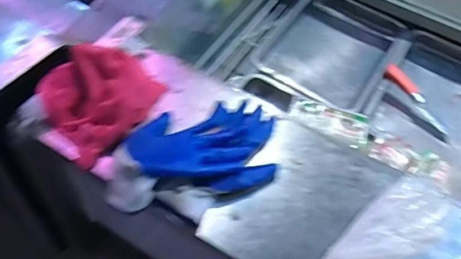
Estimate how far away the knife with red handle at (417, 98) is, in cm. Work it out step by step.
Edge pixels: (384, 70), (447, 134)
Real size ≈ 21.9 cm
Size in the image = sqrt((447 - 384)^2 + (134 - 70)^2) = 90 px
Focal length ≈ 430 px
Depth = focal length * real size / size in the image = 430 * 21.9 / 90 = 104.6 cm
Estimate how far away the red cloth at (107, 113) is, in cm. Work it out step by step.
Edge pixels: (59, 132), (135, 58)
Real size ≈ 15.4 cm
Size in the image = sqrt((135 - 59)^2 + (132 - 58)^2) = 106 px
Depth = focal length * real size / size in the image = 430 * 15.4 / 106 = 62.5 cm
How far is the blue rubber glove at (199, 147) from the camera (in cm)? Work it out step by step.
Edge pixels: (124, 143), (270, 134)
Real size ≈ 20.6 cm
Size in the image = sqrt((270 - 124)^2 + (143 - 134)^2) = 146 px
Depth = focal length * real size / size in the image = 430 * 20.6 / 146 = 60.7 cm
